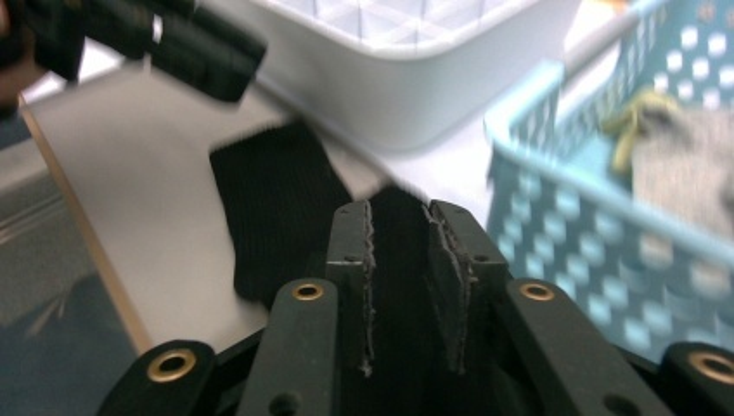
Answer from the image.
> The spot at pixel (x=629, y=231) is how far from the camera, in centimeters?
about 12.4 cm
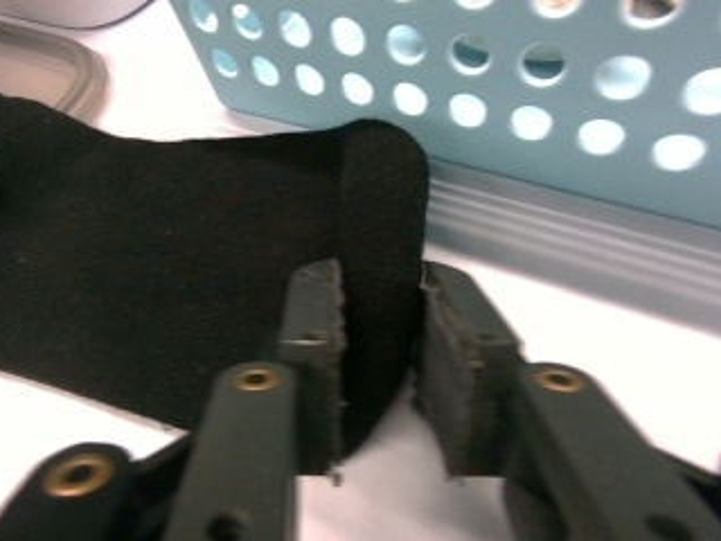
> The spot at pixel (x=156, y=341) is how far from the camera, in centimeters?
about 9.8 cm
